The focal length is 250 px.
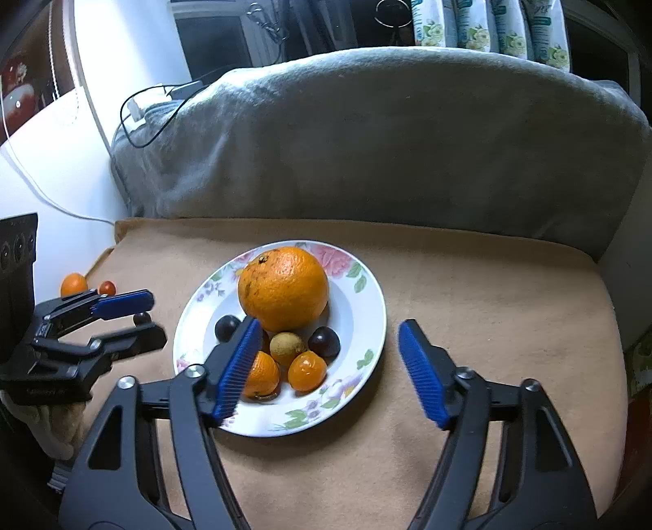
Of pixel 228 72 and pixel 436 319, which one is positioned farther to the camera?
pixel 228 72

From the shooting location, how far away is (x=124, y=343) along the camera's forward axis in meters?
0.105

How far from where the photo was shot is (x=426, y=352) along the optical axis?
8.7 centimetres

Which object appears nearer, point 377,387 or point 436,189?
point 377,387

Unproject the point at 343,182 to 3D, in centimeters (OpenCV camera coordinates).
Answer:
(1.5, -7.3, 23.9)

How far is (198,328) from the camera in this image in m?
0.201

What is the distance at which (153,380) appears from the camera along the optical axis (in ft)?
0.610

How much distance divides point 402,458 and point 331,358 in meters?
0.090

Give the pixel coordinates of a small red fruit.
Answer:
(107,287)

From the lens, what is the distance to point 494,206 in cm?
19.7

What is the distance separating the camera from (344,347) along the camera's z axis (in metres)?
0.173

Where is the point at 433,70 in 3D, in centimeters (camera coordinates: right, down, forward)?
(8.0, -14.1, 13.8)

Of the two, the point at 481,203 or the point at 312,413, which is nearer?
the point at 312,413

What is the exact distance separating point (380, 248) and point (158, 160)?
1.111ft

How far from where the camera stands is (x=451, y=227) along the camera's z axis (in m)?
0.233

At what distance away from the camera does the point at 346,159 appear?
0.219m

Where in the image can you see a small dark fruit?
(142,317)

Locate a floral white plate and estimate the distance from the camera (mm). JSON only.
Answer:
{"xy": [366, 326], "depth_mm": 172}

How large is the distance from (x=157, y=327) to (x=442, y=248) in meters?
0.243

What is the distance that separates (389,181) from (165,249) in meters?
0.349
